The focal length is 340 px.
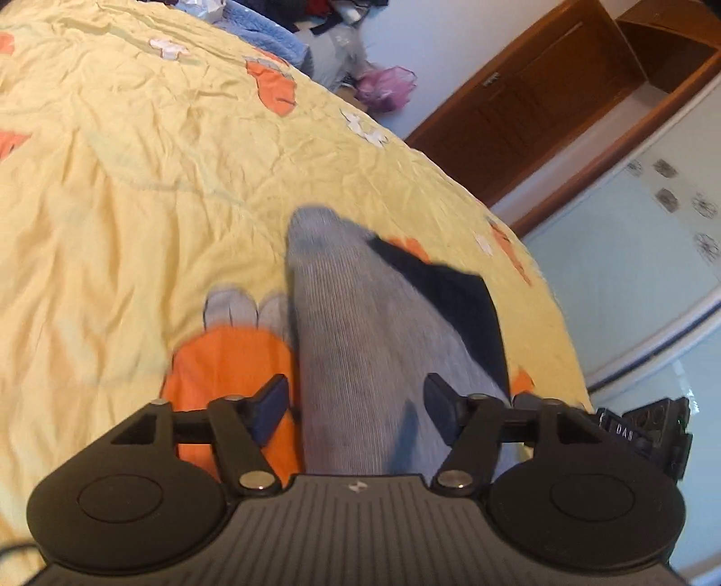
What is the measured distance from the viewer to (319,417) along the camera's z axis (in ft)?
0.537

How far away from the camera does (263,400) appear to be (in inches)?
4.12

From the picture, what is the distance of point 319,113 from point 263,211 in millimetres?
269

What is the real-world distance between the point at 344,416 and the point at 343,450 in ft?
0.060

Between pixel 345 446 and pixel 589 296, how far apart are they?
4.006ft

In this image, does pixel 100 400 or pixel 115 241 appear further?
pixel 115 241

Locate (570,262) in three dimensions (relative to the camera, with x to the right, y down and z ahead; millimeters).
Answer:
(859, -156, 1162)

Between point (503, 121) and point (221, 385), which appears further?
point (503, 121)

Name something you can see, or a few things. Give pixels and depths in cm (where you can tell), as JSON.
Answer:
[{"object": "wardrobe", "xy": [631, 253], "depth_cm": 91.3}, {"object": "wooden door", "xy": [541, 104], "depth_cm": 187.7}, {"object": "grey sock", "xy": [361, 334]}, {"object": "yellow bedspread", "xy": [135, 189], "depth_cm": 18.1}]

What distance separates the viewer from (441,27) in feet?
5.220

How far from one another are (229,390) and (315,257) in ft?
0.351

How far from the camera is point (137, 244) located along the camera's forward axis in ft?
0.545

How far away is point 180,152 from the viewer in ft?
0.734

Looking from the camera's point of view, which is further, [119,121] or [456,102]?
[456,102]

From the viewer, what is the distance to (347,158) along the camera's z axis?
41.3 cm

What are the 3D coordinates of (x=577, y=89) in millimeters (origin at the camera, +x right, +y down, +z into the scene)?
(1625, -1563, 1718)

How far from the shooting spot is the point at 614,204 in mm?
1042

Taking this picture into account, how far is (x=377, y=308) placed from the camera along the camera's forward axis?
21.8cm
